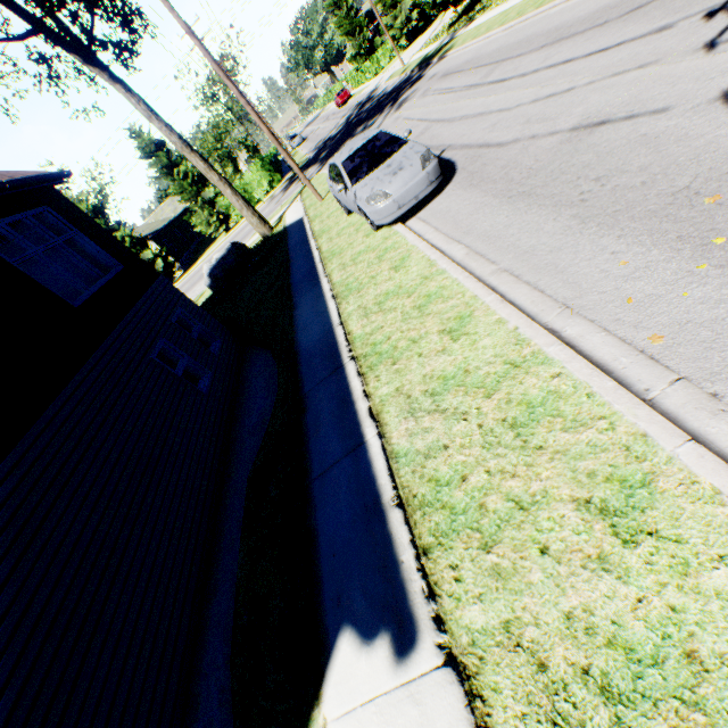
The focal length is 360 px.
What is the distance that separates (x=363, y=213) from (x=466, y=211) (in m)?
2.91

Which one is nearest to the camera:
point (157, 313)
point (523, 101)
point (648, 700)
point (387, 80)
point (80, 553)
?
point (648, 700)

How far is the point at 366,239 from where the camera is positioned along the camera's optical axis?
29.2 feet

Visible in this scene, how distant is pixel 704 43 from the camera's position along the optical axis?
17.5 ft

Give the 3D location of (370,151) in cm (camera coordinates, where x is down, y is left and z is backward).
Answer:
(-505, -15, -866)

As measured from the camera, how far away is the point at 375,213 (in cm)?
798

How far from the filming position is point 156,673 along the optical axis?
4.88 meters

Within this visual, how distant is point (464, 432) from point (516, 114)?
821 centimetres

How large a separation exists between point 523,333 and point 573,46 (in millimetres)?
9320

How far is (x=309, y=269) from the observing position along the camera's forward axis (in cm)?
1037

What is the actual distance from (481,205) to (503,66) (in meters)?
8.49

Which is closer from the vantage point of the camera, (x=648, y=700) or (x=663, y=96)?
(x=648, y=700)

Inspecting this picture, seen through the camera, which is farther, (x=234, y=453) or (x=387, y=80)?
(x=387, y=80)

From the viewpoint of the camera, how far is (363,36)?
4575cm

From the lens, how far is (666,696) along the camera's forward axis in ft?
5.92

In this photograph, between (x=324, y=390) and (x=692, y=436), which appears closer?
(x=692, y=436)

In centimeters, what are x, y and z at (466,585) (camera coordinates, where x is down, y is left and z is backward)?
(163, -76, -268)

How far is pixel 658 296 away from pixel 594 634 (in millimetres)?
2823

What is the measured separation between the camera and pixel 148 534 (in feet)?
19.6

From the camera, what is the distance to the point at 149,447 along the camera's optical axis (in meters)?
7.08

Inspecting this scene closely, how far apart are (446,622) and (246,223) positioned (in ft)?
111

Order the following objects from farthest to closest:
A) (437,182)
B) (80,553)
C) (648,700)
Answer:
(437,182)
(80,553)
(648,700)

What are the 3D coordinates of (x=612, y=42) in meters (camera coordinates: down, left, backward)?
(-6.55, -5.06, -7.41)
